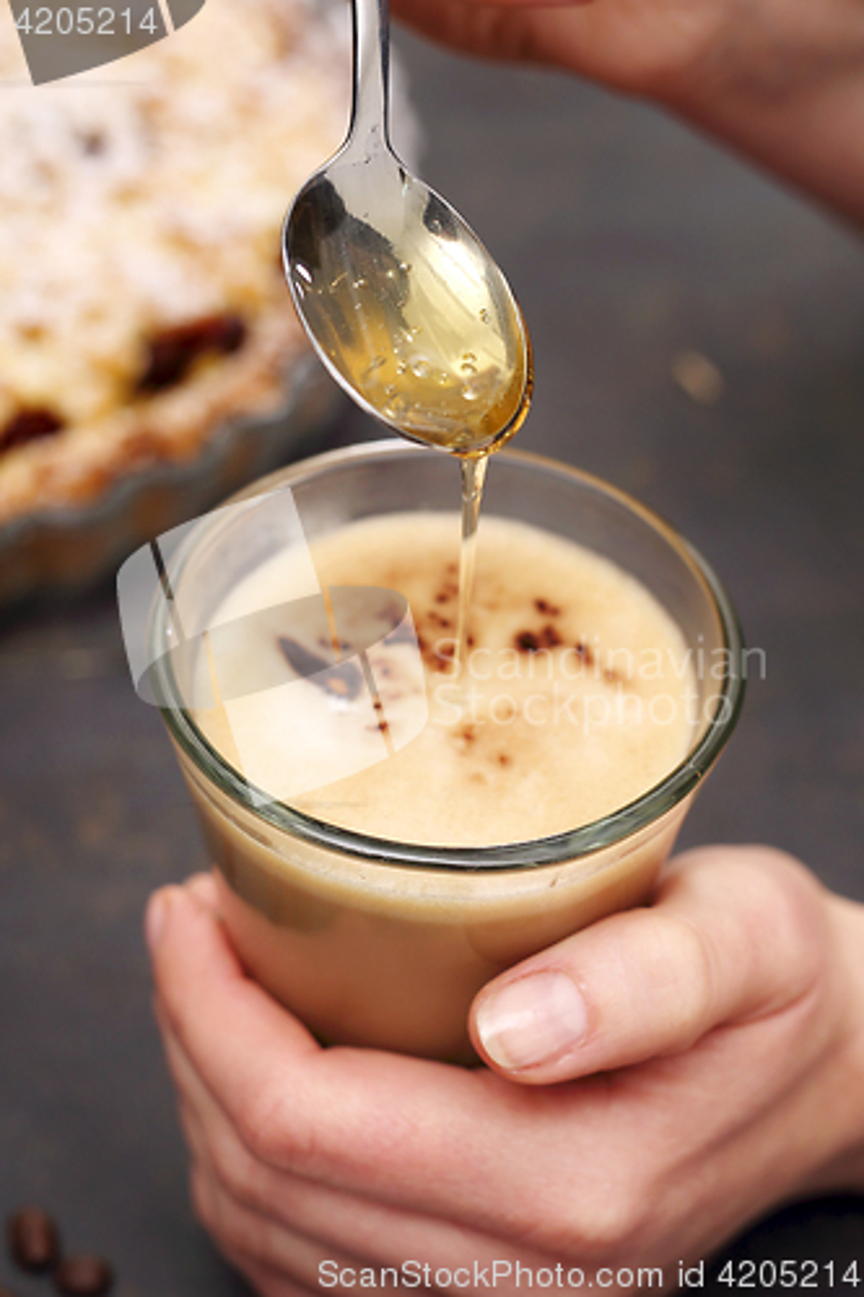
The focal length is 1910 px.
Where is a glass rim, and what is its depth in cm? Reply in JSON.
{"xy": [473, 854], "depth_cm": 26.0}
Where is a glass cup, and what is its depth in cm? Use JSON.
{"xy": [432, 898], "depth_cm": 27.1}
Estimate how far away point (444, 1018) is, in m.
0.296
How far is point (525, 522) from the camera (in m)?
0.334
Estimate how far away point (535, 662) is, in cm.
31.0
